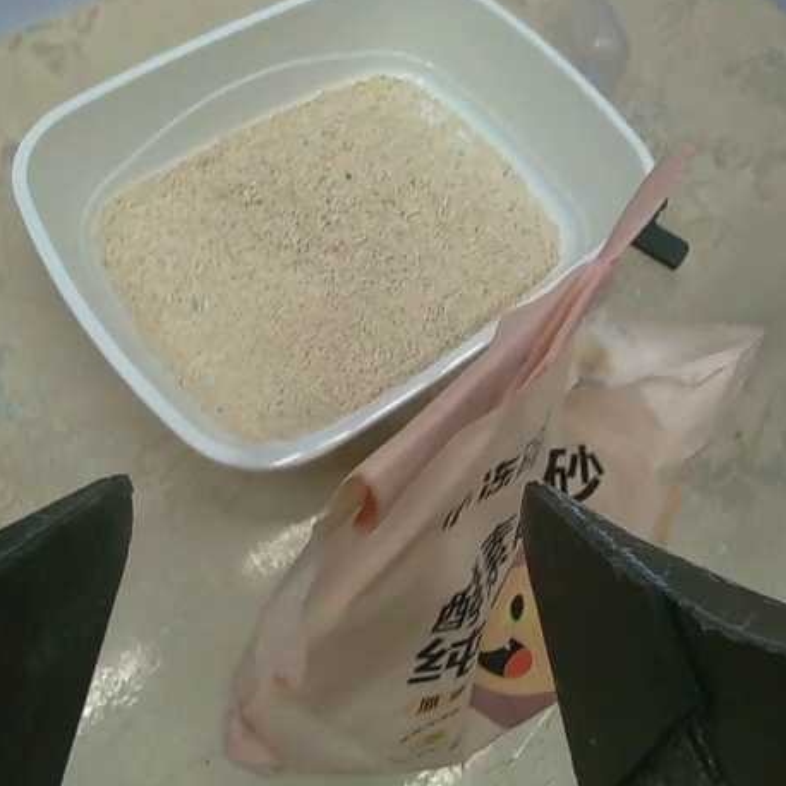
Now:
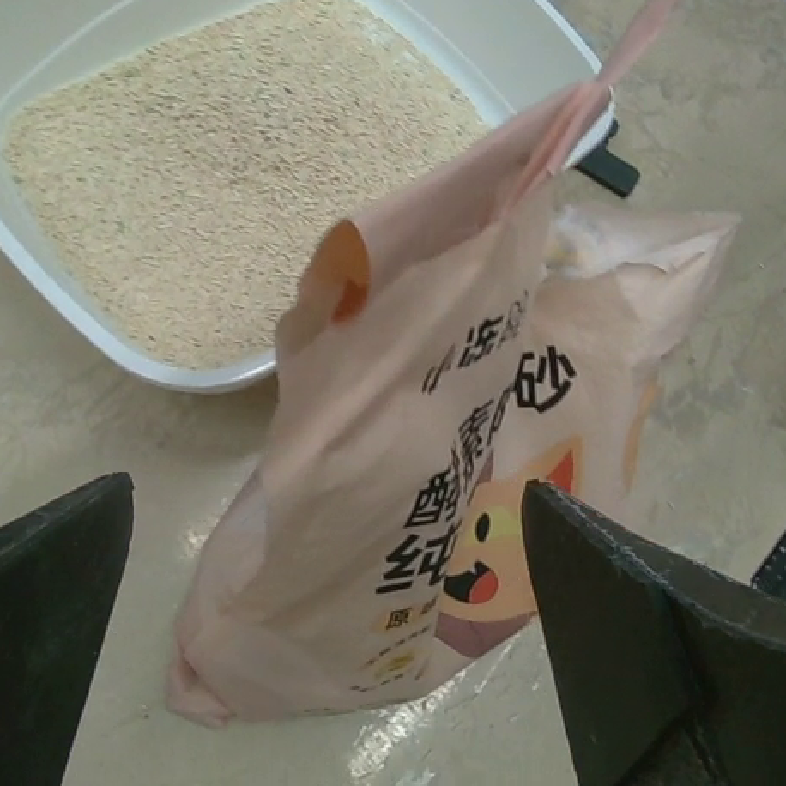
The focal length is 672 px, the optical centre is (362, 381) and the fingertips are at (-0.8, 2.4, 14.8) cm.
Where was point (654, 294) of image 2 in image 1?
[677, 404]
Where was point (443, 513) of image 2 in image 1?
[466, 621]
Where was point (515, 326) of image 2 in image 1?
[533, 458]
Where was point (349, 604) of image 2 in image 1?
[383, 693]
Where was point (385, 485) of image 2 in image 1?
[411, 607]
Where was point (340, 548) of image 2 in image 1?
[367, 656]
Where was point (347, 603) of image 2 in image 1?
[381, 692]
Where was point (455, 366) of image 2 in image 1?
[475, 501]
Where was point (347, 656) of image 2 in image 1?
[383, 735]
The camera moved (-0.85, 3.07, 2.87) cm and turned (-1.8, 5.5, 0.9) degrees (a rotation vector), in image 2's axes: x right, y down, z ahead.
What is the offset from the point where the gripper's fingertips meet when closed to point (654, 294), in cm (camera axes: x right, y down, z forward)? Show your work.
Same point in image 1: (677, 404)
Lens distortion: small
With the camera's turn undone = (677, 404) rotated by (1.8, -5.5, -0.9) degrees = (602, 378)
Shift in y = 378 - 294 = 84 px
Pixels from centre = 378 - 381 = -3 px
Depth = (focal length * move down - pixels from centre * move ahead) / shift = (672 * 3.07 - (-3) * 2.87) / 84 = (2063.04 - (-8.61)) / 84 = 2071.65 / 84 = 24.7 cm
Right of the camera = (x - centre x) * depth / focal length = (654 - 362) * 24.7 / 672 = 10.7 cm
Down from the camera = (y - centre y) * depth / focal length = (294 - 381) * 24.7 / 672 = -3.2 cm
Offset = (right, down, depth) - fingertips = (10.7, -3.2, 24.7) - (-0.8, 2.4, 14.8) = (11.5, -5.6, 9.9) cm
Between the fingers? no
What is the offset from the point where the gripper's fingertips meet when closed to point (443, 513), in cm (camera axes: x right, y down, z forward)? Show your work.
Same point in image 1: (466, 621)
Lens distortion: small
With the camera's turn undone = (466, 621) rotated by (1.8, -5.5, -0.9) degrees = (403, 594)
Shift in y = 594 - 513 = 81 px
Pixels from centre = 594 - 381 = 213 px
Depth = (focal length * move down - pixels from centre * move ahead) / shift = (672 * 3.07 - 213 * 2.87) / 81 = (2063.04 - 611.31) / 81 = 1451.73 / 81 = 17.9 cm
Right of the camera = (x - centre x) * depth / focal length = (443 - 362) * 17.9 / 672 = 2.2 cm
Down from the camera = (y - centre y) * depth / focal length = (513 - 381) * 17.9 / 672 = 3.5 cm
Offset = (right, down, depth) - fingertips = (2.2, 3.5, 17.9) - (-0.8, 2.4, 14.8) = (3.0, 1.1, 3.1) cm
Between the fingers? no
